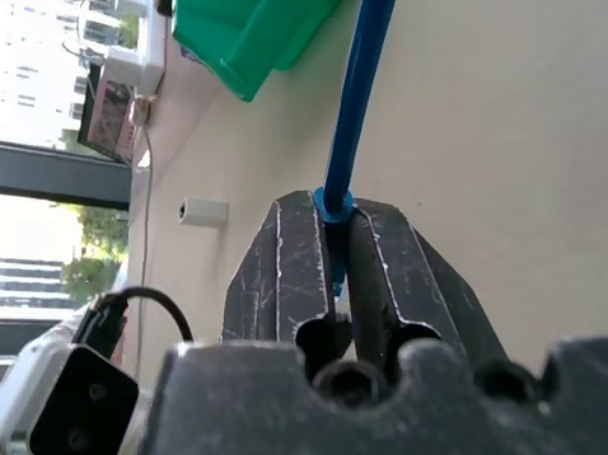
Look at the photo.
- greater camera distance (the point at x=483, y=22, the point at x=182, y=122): the point at x=182, y=122
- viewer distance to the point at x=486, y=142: 7.1 in
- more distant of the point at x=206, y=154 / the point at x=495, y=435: the point at x=206, y=154
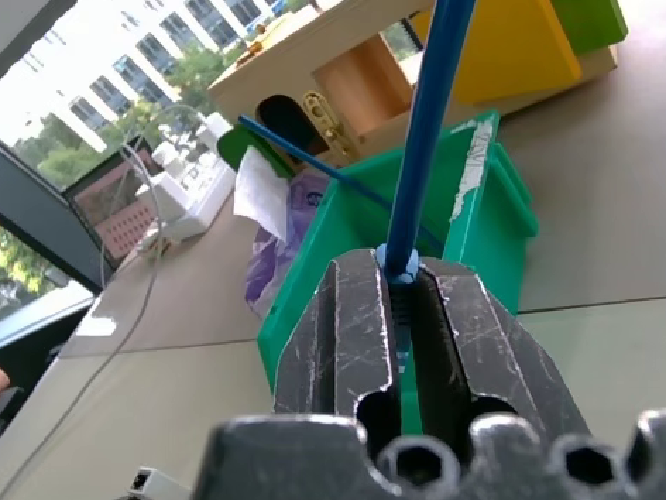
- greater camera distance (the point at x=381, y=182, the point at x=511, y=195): the point at x=381, y=182
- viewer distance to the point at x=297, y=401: 2.5 in
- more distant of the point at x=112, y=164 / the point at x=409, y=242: the point at x=112, y=164
